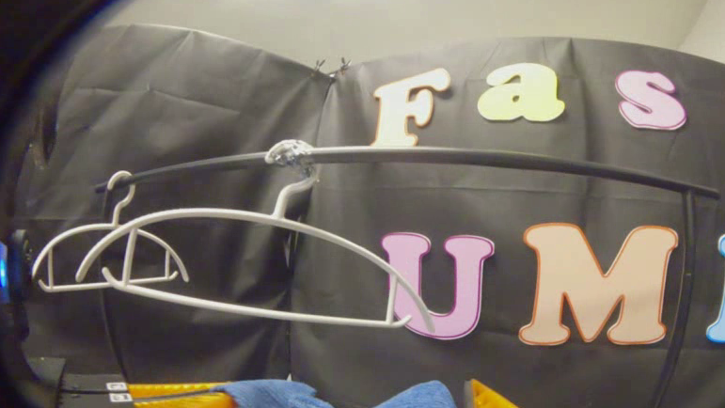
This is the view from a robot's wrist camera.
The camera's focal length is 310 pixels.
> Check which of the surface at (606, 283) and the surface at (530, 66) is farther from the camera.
the surface at (530, 66)
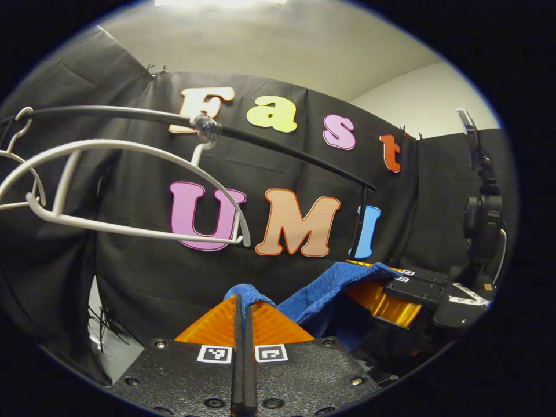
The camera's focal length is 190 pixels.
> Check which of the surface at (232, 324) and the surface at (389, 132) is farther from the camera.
the surface at (389, 132)
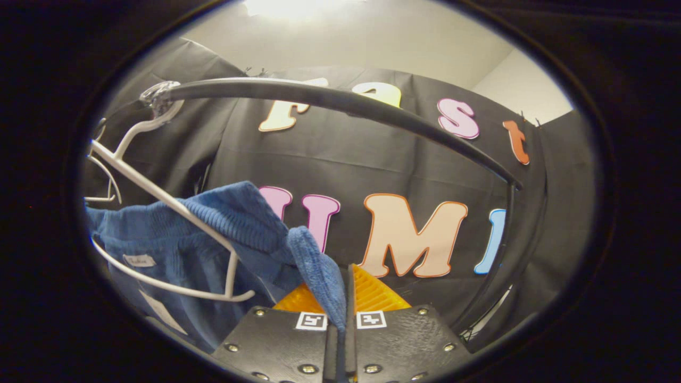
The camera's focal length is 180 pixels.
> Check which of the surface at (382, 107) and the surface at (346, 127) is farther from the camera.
the surface at (346, 127)
